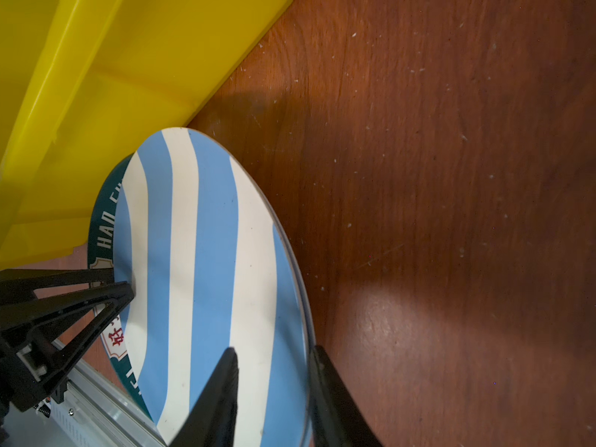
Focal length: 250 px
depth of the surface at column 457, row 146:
0.127 metres
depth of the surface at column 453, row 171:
0.129 metres
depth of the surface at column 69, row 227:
0.227 metres
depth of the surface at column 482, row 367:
0.132 metres
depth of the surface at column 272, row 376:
0.116 metres
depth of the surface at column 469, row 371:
0.134 metres
